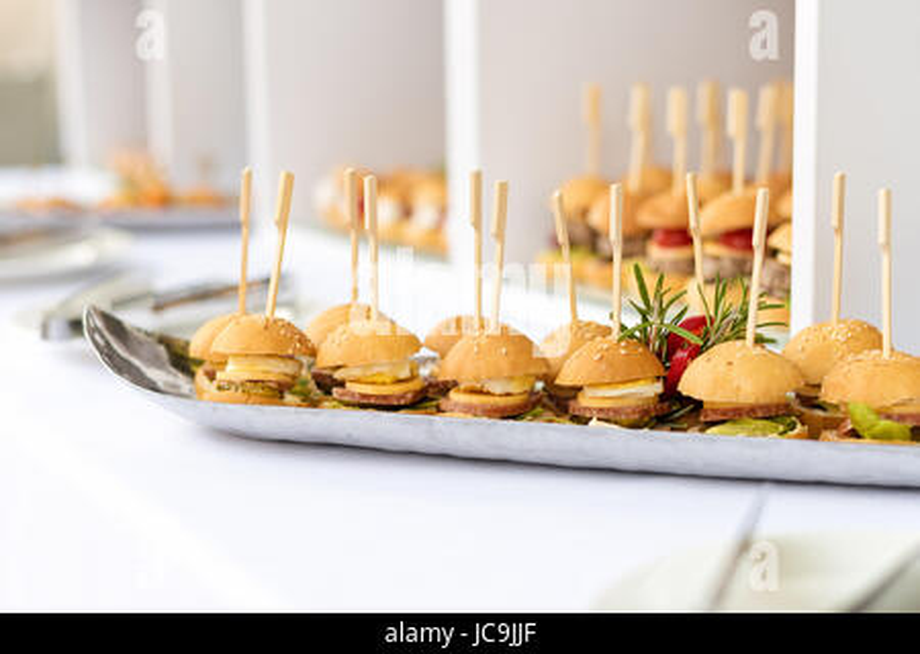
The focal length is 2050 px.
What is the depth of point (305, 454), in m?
0.882
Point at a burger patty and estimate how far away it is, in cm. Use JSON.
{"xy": [489, 407], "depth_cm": 85.7}
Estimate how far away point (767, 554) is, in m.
0.689
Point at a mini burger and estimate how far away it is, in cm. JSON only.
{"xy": [745, 391], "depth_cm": 81.8}
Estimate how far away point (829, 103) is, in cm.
92.2
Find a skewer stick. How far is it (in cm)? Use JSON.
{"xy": [886, 268], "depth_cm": 81.5}
